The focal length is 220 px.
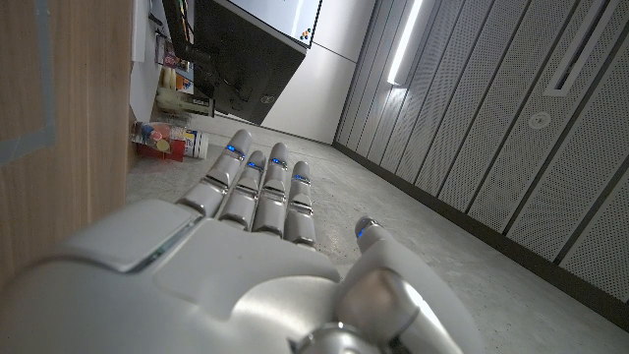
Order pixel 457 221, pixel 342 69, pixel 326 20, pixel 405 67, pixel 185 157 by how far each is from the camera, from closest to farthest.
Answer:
1. pixel 185 157
2. pixel 457 221
3. pixel 405 67
4. pixel 326 20
5. pixel 342 69

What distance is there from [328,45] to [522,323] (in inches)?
91.53

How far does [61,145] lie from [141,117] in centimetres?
54.7

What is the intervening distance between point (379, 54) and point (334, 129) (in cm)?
82.9

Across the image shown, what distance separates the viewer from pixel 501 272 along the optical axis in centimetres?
87.4

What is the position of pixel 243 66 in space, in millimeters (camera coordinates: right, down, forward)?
(-260, -416, 846)

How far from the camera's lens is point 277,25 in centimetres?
177.3

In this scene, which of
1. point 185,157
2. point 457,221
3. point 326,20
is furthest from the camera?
point 326,20

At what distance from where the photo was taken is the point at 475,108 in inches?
50.39

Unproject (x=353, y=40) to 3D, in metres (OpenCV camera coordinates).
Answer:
(0.449, -1.363, 2.271)

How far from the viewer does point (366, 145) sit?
2100mm

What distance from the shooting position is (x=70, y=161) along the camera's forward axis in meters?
0.28

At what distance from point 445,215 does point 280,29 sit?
5.878ft

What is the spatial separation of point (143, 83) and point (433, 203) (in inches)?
62.38

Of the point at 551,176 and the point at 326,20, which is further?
the point at 326,20

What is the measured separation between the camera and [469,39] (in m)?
1.35

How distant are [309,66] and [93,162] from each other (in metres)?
2.18

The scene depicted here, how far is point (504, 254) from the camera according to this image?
107.8 cm

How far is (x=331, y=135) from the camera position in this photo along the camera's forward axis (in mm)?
2591

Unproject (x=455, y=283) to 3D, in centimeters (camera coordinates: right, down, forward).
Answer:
(45.8, 29.6, 68.8)

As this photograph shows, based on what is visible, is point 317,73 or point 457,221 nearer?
point 457,221

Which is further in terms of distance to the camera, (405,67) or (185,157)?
(405,67)

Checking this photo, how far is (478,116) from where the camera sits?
125.7 centimetres
